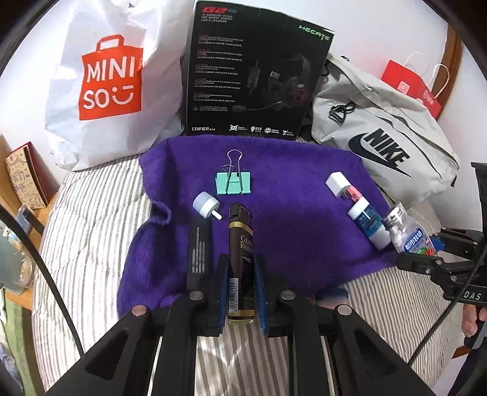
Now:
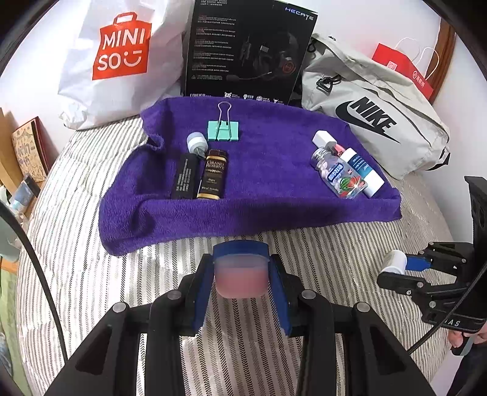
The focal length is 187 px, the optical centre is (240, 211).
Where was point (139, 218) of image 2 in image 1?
hidden
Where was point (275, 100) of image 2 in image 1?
[285, 132]
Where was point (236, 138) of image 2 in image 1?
[248, 190]
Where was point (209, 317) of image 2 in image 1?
[234, 383]
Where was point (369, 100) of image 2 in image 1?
[383, 131]
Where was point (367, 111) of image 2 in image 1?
[381, 145]
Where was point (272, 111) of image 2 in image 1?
[283, 151]
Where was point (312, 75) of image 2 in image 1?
[324, 101]
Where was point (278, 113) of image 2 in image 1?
[289, 151]
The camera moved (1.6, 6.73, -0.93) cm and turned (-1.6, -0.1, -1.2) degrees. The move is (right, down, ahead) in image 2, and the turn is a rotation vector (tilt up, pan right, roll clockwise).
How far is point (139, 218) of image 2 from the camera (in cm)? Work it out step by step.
Match in image 1: hidden, so can't triangulate
Depth by eye ≈ 13.0 cm
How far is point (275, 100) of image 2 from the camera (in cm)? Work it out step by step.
Match in image 1: (285, 132)
Lens distortion: too large to triangulate
Depth by eye ≈ 32.7 cm
